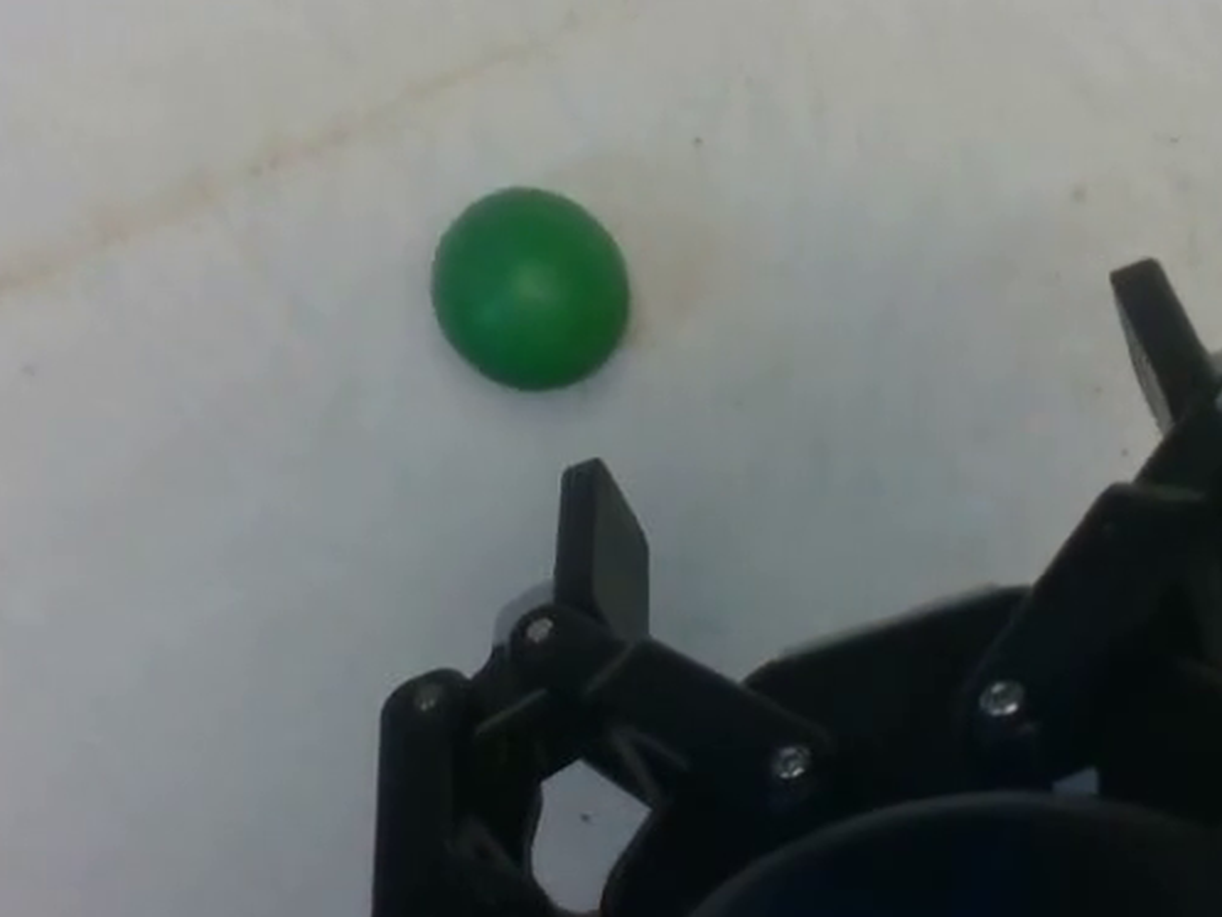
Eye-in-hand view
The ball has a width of 4.3 cm.
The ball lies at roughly 31.4 cm from the camera.
